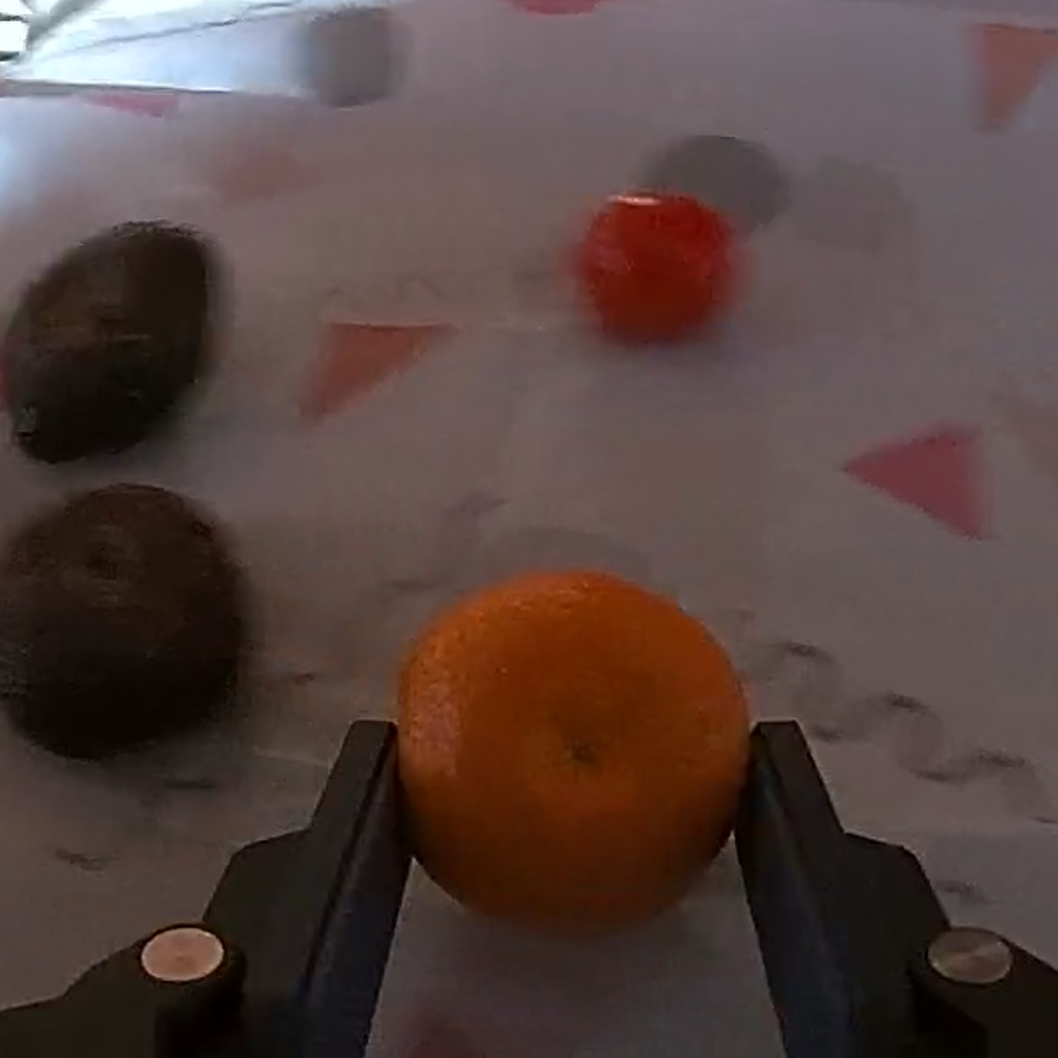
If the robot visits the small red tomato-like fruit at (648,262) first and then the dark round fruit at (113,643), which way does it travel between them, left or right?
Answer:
Left
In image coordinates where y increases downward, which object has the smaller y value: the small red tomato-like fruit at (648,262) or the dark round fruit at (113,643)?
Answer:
The small red tomato-like fruit
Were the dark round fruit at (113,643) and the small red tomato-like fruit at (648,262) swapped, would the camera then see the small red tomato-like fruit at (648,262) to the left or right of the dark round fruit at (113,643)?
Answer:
Left
